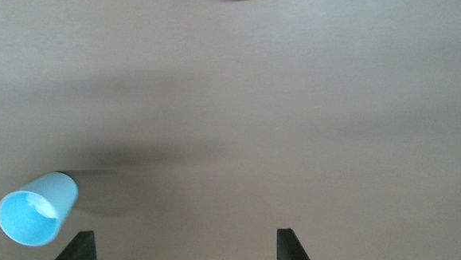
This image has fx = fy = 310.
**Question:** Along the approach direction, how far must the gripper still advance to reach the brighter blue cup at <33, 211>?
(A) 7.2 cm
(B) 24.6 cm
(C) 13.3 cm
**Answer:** B

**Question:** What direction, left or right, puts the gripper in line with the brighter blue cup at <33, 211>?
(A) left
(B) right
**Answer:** A

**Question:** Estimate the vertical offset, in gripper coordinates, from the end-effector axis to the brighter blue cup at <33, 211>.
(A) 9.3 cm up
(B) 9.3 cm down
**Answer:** B

